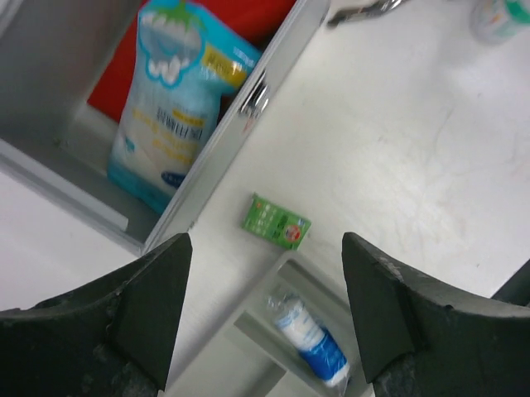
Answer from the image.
1. If I'm looking through this camera, how far away is the blue pouch located at <175, 108> in centimetres?
24.1 cm
2. how far the small green box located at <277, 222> from gripper fingers
Measure in centimetres.
14.9 cm
3. What advance is still needed to bring the fingertips level with the red pouch located at <252, 15> in centimetres?
19.4 cm
4. what's the side-to-side gap from the fingers to the red pouch located at <252, 15>
Measure in centimetres.
Left by 1.0 cm
5. Where is the blue pouch located at <175, 108> left-right relative to the gripper fingers, and how far in centimetres?
Left by 6.7 cm
